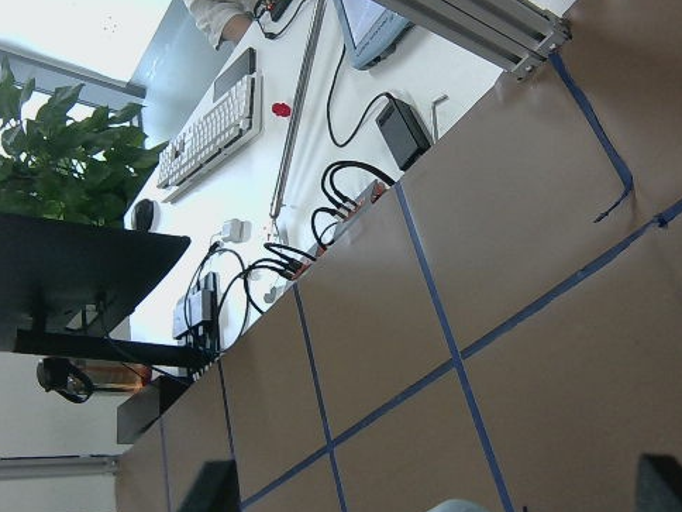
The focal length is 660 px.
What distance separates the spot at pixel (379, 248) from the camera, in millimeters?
About 803 mm
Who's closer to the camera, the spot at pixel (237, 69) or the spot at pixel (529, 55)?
The spot at pixel (529, 55)
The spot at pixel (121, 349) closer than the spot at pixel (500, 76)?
Nope
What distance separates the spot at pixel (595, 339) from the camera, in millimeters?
About 552 mm
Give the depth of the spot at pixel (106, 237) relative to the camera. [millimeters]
About 1039 mm
